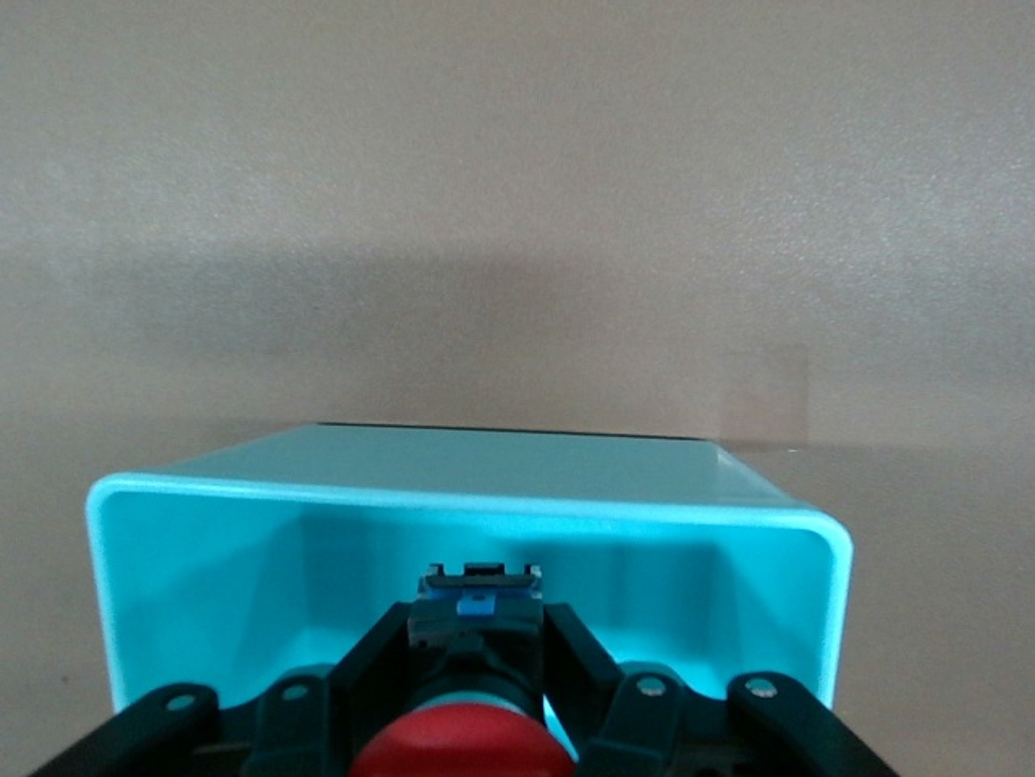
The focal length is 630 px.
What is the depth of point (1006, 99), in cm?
15.8
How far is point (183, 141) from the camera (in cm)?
18.2
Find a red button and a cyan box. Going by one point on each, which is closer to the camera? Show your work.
Red button: at (471, 755), depth ≈ 8.9 cm
Cyan box: at (471, 499), depth ≈ 12.2 cm
Compare the depths: 8.9 < 12.2
Answer: red button
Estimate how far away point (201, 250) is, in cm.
18.8
